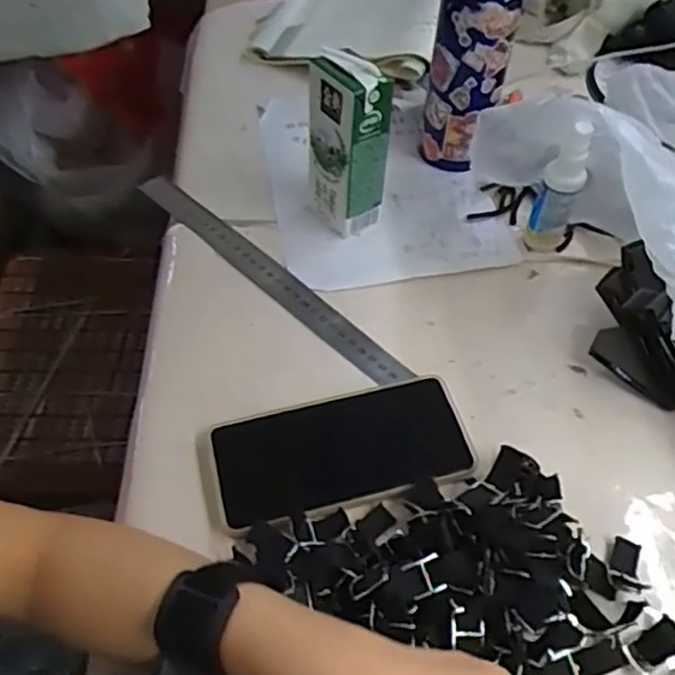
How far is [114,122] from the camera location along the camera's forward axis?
1.08 metres

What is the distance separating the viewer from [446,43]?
539 millimetres

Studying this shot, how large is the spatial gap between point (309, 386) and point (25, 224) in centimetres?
78.2

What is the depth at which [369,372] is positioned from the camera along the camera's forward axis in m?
0.48

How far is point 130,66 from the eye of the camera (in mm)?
1026

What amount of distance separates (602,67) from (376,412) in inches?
19.42

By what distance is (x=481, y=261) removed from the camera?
0.54m

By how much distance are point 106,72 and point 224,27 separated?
365 millimetres

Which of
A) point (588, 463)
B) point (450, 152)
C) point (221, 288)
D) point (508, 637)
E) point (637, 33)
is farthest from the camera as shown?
point (637, 33)

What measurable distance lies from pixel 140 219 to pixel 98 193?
0.07 meters

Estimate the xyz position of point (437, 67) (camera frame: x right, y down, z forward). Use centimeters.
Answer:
(8.4, -22.7, 56.9)

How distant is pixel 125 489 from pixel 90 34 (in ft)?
2.08

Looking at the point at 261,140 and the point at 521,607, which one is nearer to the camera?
the point at 521,607

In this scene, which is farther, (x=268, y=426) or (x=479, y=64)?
(x=479, y=64)

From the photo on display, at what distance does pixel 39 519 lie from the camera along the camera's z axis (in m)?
0.36

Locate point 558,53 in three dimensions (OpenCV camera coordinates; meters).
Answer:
(0.236, -0.303, 0.720)

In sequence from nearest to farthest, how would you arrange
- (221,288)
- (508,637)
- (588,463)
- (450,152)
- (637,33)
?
1. (508,637)
2. (588,463)
3. (221,288)
4. (450,152)
5. (637,33)

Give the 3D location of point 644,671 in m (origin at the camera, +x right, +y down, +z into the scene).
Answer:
(0.165, 0.180, 0.363)

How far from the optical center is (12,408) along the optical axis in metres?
0.72

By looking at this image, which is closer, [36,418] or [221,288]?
[221,288]

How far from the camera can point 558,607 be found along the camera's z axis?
376 millimetres

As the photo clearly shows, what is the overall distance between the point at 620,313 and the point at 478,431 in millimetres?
128

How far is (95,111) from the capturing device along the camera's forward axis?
3.539 ft
